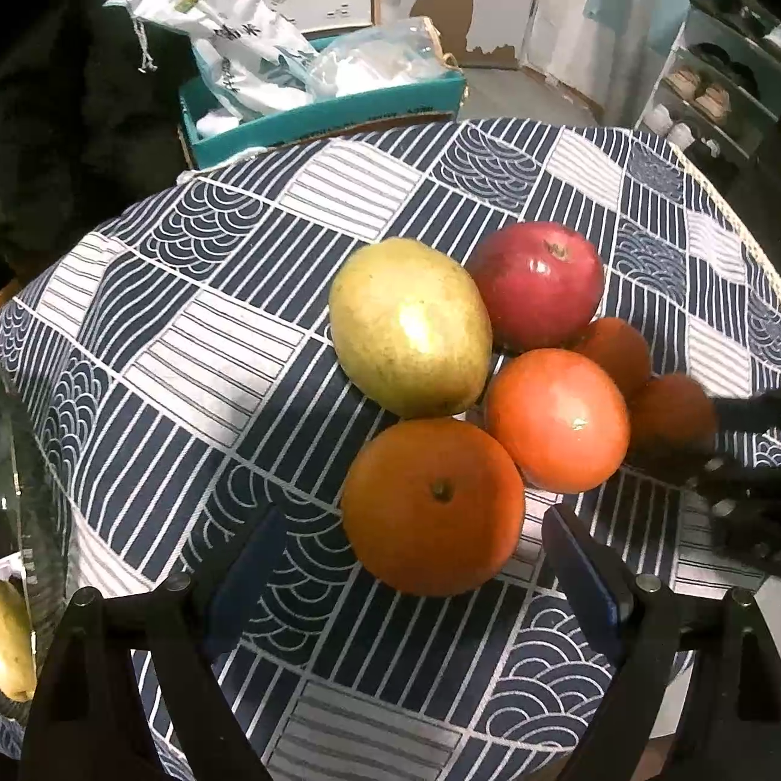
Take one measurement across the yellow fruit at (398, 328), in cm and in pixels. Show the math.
True span: about 6.2 cm
Opposite edges: (332, 334), (489, 321)
Apparent span = sqrt((489 - 332)^2 + (334 - 321)^2) = 158 px
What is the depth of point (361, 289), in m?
0.129
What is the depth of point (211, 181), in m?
0.197
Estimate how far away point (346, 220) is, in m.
0.211
